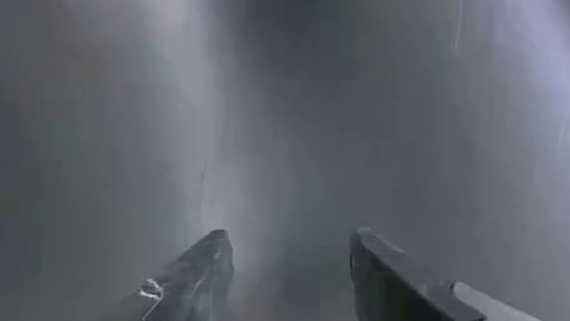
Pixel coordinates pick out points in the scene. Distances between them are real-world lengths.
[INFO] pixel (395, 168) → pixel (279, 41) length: 10.8 centimeters.
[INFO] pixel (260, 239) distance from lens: 23.3 centimeters.
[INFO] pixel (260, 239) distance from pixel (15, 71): 19.7 centimeters.
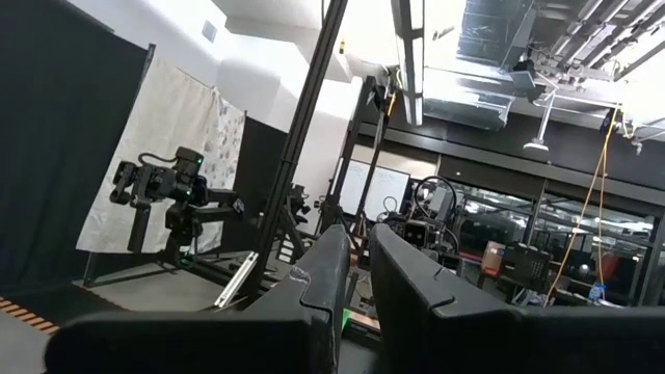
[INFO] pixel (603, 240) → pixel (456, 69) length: 228.2 centimeters.
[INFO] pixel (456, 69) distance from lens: 325.6 centimeters.
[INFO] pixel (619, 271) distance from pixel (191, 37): 463.4 centimeters.
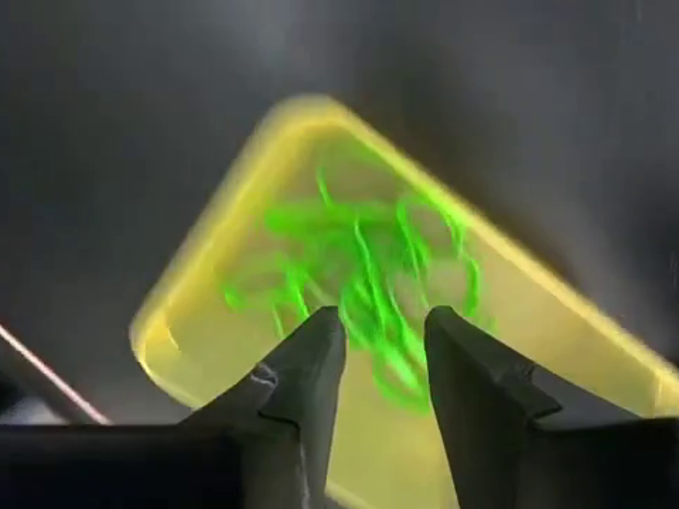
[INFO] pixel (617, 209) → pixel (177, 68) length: 20.4 centimeters.
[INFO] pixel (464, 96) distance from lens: 19.2 centimeters.
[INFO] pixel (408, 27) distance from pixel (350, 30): 2.4 centimeters.
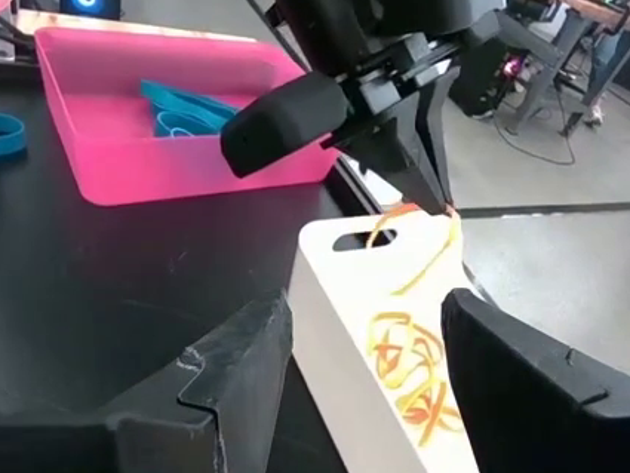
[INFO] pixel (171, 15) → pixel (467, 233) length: 208.6 centimeters.
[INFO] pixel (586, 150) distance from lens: 319.9 centimeters.
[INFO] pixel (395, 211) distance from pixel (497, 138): 278.5 centimeters.
